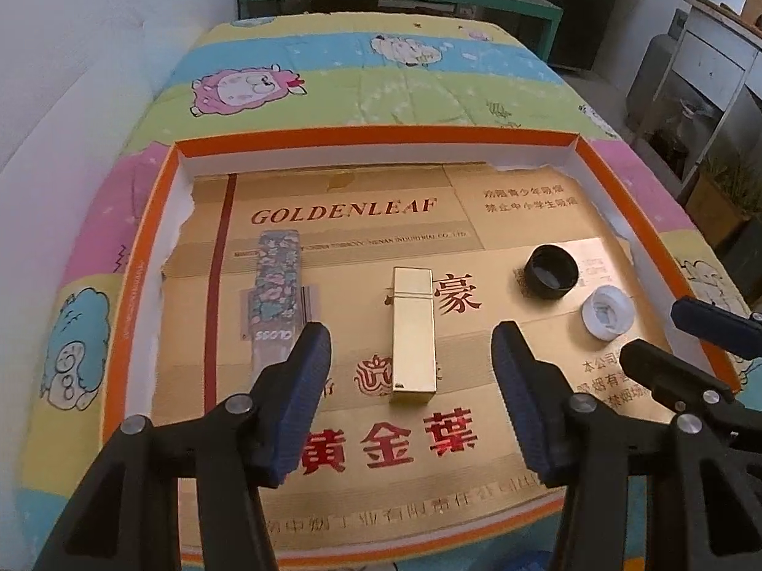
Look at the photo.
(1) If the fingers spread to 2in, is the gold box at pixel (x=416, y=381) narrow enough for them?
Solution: yes
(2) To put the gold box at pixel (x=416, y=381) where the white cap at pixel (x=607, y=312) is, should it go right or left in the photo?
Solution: right
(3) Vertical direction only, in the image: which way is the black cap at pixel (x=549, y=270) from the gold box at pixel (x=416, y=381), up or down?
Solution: up
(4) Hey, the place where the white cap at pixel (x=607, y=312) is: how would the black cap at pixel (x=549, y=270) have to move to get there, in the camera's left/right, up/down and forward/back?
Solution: right 1.1in; down 0.9in; back 0.8in
